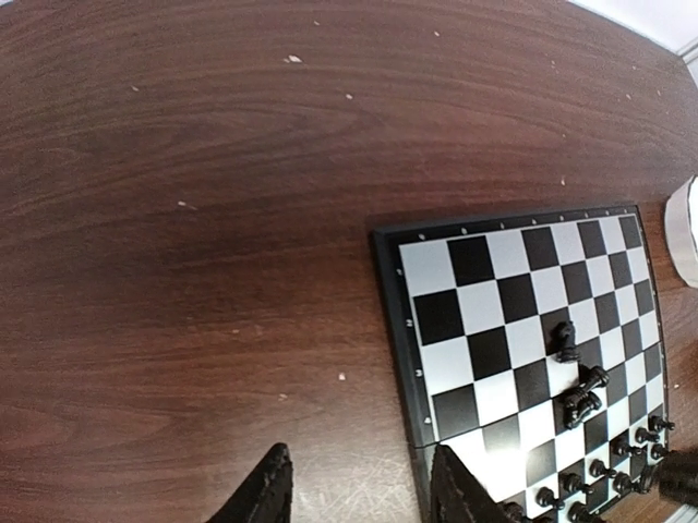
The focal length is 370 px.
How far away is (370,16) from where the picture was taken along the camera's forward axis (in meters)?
0.275

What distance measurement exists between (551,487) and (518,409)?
0.081 meters

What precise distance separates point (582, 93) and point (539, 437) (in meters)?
0.351

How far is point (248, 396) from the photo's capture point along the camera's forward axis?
8.27 inches

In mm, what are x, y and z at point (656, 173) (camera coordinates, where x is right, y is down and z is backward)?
(357, -118, -332)

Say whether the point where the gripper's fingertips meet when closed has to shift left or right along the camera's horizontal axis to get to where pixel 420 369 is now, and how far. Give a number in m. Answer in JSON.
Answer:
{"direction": "right", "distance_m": 0.037}

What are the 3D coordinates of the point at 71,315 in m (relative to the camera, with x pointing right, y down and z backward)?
(-0.191, 0.029, -0.192)

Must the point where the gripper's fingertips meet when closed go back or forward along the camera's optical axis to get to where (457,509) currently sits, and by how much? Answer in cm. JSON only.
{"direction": "back", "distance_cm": 2.8}

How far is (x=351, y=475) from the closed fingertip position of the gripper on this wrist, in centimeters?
14.5

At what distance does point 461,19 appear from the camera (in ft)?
0.982

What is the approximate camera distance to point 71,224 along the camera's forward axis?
0.199m

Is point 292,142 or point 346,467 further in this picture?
point 292,142

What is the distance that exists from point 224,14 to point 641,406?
1.683 feet

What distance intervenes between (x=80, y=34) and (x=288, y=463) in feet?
1.235

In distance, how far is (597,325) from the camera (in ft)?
0.833

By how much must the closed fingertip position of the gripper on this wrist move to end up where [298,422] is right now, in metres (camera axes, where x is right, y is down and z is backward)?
(-0.039, 0.041, -0.121)

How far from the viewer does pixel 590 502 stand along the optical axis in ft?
0.757

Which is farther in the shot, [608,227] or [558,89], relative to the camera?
[558,89]

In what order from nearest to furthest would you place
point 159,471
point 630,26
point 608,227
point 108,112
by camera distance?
point 159,471, point 108,112, point 608,227, point 630,26

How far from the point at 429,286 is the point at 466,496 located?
6.63 inches

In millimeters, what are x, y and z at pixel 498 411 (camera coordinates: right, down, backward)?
(95, 94, -225)

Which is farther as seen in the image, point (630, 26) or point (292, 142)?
point (630, 26)

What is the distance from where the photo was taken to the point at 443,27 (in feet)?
0.954

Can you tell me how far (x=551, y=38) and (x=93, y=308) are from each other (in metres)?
0.512

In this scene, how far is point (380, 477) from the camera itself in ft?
0.716

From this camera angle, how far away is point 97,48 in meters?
0.219

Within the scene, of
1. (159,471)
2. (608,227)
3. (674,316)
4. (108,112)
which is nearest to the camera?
(159,471)
